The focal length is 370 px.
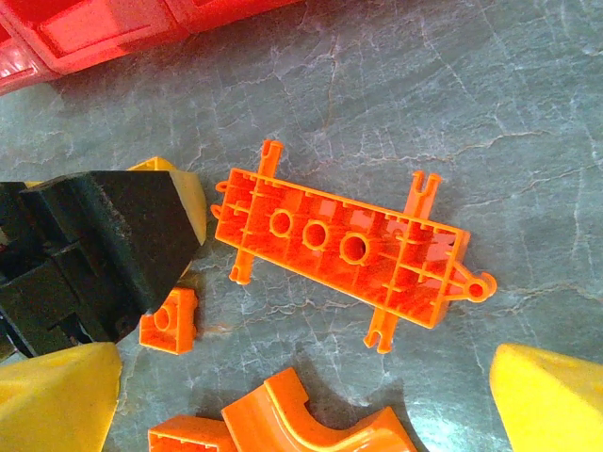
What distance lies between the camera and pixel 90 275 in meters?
0.131

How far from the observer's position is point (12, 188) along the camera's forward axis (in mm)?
131

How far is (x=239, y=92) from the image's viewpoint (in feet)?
0.617

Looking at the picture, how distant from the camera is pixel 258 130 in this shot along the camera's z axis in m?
0.180

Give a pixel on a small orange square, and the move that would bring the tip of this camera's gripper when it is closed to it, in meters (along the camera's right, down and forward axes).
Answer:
(171, 321), offset (-0.069, 0.015, 0.095)

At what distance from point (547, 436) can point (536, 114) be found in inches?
3.73

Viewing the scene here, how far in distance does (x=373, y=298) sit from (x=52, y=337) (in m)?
0.104

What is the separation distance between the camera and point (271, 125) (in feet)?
0.578

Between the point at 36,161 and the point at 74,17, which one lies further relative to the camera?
the point at 36,161

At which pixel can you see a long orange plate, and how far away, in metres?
(344, 247), 0.128 metres

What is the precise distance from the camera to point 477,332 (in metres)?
0.125

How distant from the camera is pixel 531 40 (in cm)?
12.1

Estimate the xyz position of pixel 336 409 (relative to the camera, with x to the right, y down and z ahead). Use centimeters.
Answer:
(1.3, 7.7, 15.1)

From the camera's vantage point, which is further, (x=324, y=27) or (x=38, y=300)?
(x=324, y=27)

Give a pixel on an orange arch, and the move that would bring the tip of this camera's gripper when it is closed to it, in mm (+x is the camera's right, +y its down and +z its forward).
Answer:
(311, 418), offset (2, 44, 56)

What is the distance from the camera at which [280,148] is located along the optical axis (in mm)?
149

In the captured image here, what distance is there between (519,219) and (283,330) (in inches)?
4.15

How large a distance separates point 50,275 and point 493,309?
0.475ft

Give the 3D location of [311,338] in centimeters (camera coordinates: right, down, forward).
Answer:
(0.3, 5.0, 15.9)

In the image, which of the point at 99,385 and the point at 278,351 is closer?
the point at 99,385
